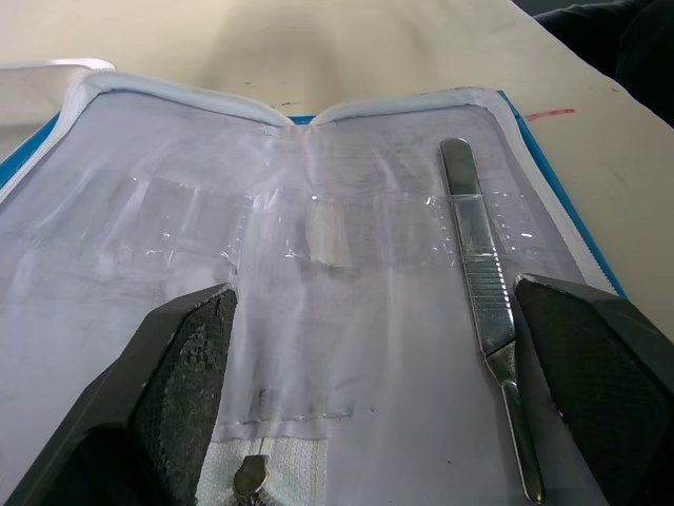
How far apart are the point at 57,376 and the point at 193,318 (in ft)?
0.140

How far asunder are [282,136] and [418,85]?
7.0 centimetres

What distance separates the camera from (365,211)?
12.5 cm

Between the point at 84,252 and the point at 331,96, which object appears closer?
the point at 84,252

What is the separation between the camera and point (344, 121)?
0.162m

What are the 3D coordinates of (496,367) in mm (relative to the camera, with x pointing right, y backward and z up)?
(34, -90, -25)

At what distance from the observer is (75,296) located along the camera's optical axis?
0.349 feet

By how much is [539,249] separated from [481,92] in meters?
0.082

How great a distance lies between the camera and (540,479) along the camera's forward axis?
77 millimetres

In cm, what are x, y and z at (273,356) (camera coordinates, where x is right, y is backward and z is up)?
(-1.5, -9.7, -2.4)

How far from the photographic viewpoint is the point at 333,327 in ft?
0.333

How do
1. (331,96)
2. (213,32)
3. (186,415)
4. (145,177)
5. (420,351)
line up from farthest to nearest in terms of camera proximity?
(213,32) > (331,96) > (145,177) > (420,351) > (186,415)

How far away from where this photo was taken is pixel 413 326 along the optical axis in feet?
0.327

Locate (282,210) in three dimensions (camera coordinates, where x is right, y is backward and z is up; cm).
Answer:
(-1.7, -12.7, 1.3)

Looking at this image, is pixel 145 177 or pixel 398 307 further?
pixel 145 177

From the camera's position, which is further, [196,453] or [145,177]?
[145,177]

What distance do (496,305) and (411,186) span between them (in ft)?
0.159

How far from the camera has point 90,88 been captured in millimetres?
167

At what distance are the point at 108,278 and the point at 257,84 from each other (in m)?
0.145

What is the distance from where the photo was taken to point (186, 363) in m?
0.071

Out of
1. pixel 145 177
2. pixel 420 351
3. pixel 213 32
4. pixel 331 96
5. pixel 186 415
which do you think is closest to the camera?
pixel 186 415

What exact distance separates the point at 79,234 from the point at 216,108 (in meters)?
0.084

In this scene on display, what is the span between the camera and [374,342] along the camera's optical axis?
0.098m
